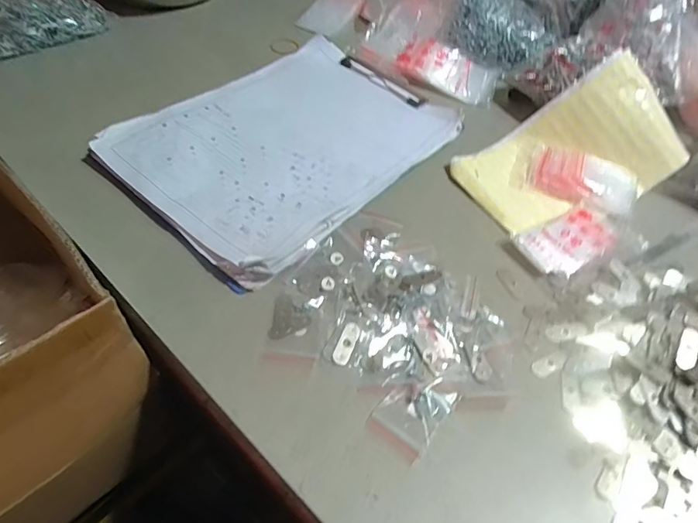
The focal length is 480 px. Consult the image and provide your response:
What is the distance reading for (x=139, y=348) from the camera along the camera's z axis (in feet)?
1.10

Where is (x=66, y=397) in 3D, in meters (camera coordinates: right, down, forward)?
(-0.182, 0.087, 0.307)

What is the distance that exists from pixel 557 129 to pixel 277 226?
30.7cm

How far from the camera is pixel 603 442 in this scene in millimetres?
313

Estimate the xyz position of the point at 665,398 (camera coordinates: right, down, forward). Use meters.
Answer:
(0.215, 0.093, 0.324)

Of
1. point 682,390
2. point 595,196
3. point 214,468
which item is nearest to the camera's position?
point 682,390

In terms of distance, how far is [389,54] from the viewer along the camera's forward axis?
0.55 meters

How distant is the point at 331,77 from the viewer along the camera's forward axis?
52.2 cm

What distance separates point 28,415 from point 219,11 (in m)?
0.50

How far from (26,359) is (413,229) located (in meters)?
0.29

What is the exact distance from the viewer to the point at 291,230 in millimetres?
370

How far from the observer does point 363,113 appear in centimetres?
48.9

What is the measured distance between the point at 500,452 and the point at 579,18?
514 millimetres

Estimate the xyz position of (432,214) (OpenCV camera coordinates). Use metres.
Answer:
(0.075, -0.042, 0.427)

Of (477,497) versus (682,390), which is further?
(682,390)

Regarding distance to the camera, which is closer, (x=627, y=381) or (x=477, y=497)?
(x=477, y=497)

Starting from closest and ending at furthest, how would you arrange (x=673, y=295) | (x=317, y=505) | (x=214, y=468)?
1. (x=317, y=505)
2. (x=673, y=295)
3. (x=214, y=468)

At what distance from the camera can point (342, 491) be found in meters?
0.28

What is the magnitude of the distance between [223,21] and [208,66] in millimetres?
60

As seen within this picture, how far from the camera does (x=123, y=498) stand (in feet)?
1.63

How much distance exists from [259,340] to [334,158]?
190mm

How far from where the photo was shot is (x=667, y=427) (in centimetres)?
31.6

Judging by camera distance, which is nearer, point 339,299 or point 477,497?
point 477,497
